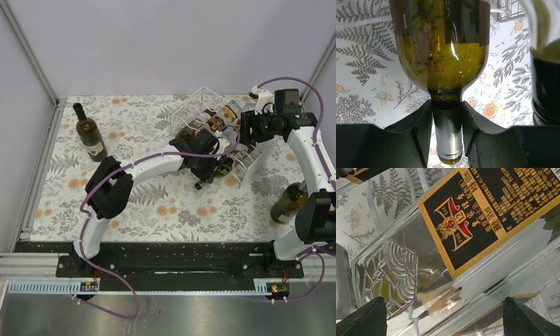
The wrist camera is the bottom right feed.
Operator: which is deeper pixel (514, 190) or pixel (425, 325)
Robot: I'd go with pixel (425, 325).
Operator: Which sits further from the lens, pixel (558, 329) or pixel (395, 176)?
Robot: That's pixel (395, 176).
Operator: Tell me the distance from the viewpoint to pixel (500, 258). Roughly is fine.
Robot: 13 centimetres or so.
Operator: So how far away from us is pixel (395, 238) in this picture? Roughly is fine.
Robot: Roughly 15 centimetres.
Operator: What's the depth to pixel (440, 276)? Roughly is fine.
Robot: I'd say 14 centimetres.
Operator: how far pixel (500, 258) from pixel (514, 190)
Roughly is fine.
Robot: I get 3 centimetres.
